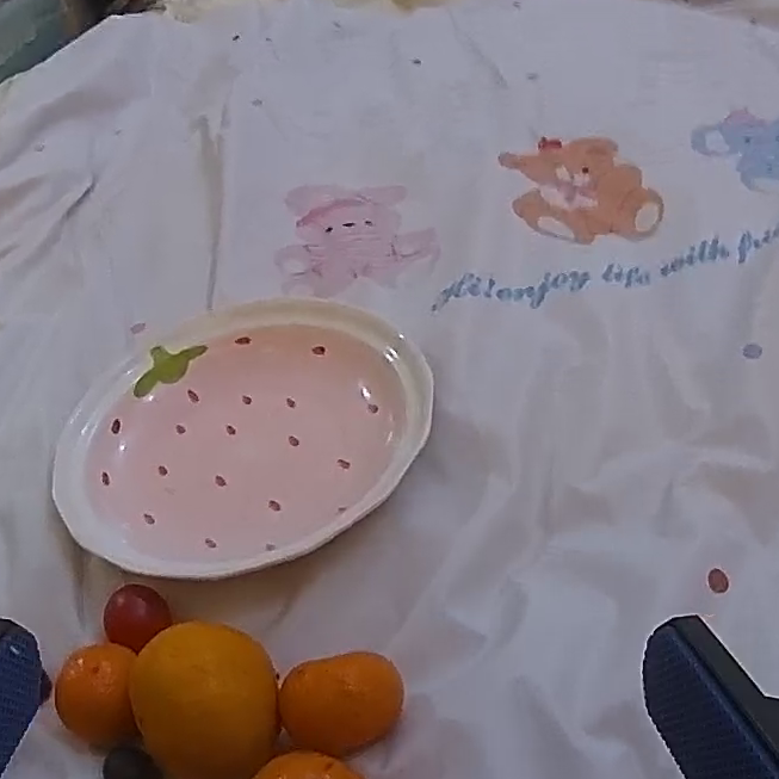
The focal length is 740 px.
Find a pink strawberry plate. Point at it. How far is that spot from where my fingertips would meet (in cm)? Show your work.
Where the fingertips would meet: at (348, 618), depth: about 12.9 cm
Pink strawberry plate: at (243, 438), depth: about 39.5 cm
Ahead = object depth - fingertip depth = 39.5 - 12.9 = 26.6 cm
Right of the fingertips: about -5.4 cm
Down from the fingertips: about -2.4 cm
Straight-line distance = sqrt(ahead^2 + right^2 + down^2) = sqrt(26.6^2 + (-5.4)^2 + (-2.4)^2) = 27.2 cm
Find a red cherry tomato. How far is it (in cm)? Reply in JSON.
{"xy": [136, 616], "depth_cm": 29.9}
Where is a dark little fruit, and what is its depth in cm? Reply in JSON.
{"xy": [130, 771], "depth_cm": 25.0}
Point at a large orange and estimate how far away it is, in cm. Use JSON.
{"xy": [205, 703], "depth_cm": 23.7}
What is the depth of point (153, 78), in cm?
78.7
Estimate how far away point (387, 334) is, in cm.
39.8
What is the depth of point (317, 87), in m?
0.683
